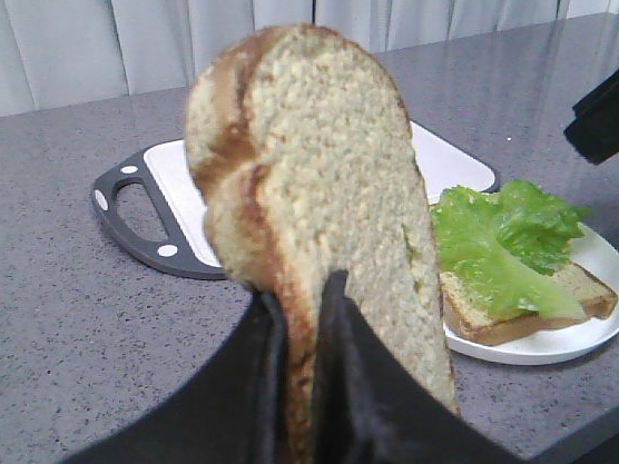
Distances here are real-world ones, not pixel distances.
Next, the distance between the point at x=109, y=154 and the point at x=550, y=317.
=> 0.451 meters or so.
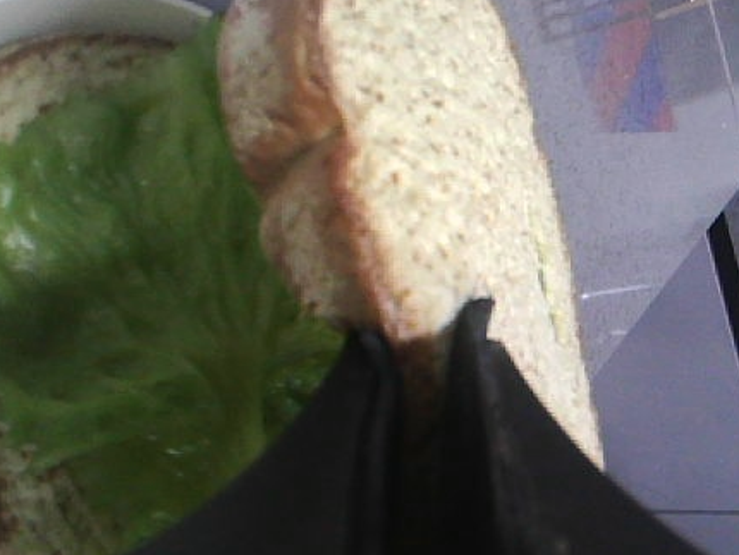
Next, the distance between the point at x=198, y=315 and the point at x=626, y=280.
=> 0.381 meters or so.
